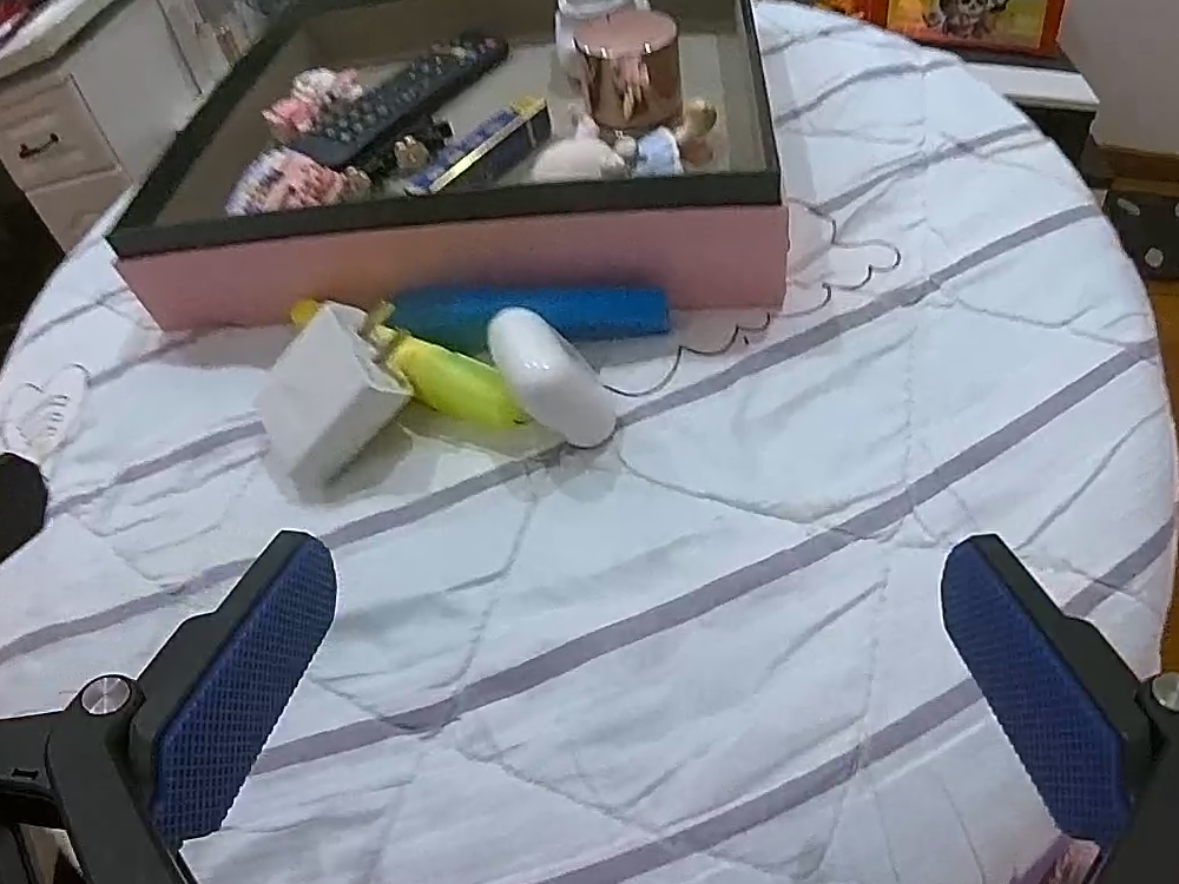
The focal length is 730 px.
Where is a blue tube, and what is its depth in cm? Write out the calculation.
Location: (454, 317)
Edges: (392, 320), (670, 320)
Span in pixels = 670 - 392 = 278 px
Actual span ~ 10.1 cm
Depth = focal length * actual span / span in pixels = 730 * 10.1 / 278 = 26.5 cm
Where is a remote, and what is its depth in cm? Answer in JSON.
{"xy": [427, 83], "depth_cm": 36.8}
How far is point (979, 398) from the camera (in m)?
0.225
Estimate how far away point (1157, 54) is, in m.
1.121
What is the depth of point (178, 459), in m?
0.245
